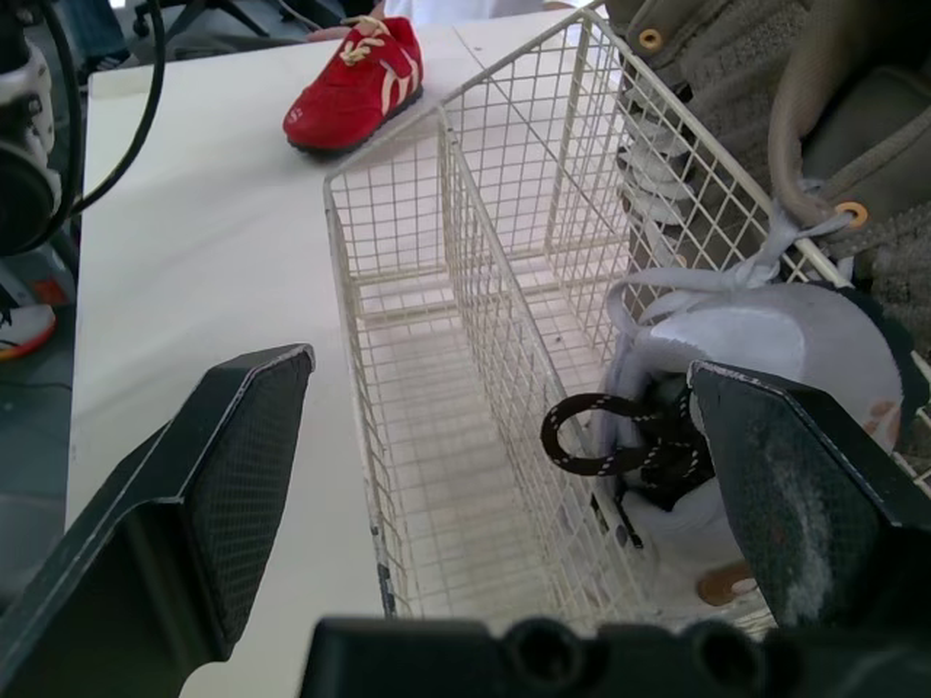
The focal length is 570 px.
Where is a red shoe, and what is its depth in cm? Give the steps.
Pixel: (373, 79)
Opposite edges: (326, 66), (396, 114)
Size in the image = √((396 - 326)² + (114 - 66)²) = 85 px
Actual size ≈ 7.0 cm
Distance = focal length × actual size / size in the image = 570 × 7.0 / 85 = 46.9 cm
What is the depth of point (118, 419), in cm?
32.6
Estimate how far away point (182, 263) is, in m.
0.406
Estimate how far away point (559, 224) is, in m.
0.381
